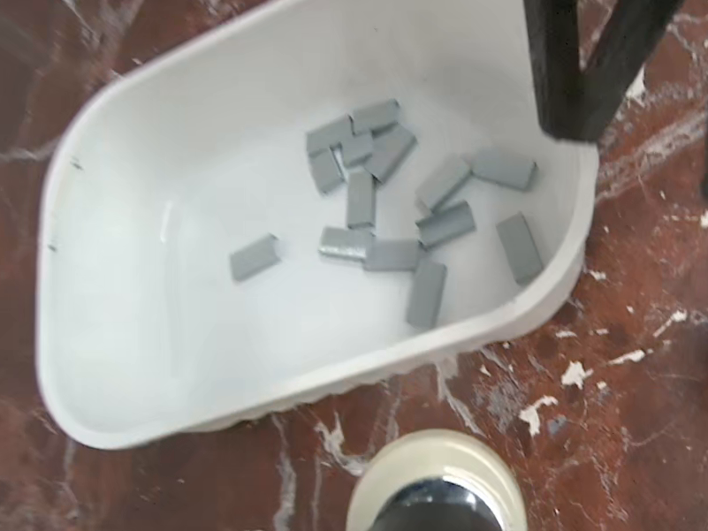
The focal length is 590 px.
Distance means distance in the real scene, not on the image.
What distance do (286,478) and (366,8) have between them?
20.5 centimetres

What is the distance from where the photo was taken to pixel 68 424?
26.1 centimetres

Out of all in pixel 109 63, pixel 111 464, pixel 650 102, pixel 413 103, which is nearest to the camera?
pixel 650 102

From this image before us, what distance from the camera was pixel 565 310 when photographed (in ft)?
0.79

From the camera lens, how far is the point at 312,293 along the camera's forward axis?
11.79 inches

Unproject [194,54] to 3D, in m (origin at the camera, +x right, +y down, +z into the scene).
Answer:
(-0.070, -0.091, 0.292)

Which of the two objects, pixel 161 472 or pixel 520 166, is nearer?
pixel 520 166

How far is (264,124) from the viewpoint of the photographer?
1.077 ft

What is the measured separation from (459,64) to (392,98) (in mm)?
37

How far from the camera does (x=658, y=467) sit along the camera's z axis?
209mm

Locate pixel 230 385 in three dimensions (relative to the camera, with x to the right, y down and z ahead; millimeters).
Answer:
(-58, 56, 307)

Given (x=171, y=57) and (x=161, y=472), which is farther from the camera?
(x=161, y=472)

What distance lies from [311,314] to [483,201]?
0.10 meters

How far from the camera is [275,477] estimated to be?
28.6cm

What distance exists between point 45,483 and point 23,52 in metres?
0.30

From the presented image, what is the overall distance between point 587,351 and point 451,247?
7.5cm

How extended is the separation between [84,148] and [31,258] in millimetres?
127

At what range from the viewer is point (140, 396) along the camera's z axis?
11.91 inches

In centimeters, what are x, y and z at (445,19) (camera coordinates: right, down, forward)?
(4.4, -10.6, 27.6)

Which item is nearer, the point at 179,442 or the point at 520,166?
the point at 520,166

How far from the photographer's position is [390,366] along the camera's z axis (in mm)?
208

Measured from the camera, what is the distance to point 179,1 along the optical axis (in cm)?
41.6

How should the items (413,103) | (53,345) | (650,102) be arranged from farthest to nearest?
(413,103) → (53,345) → (650,102)
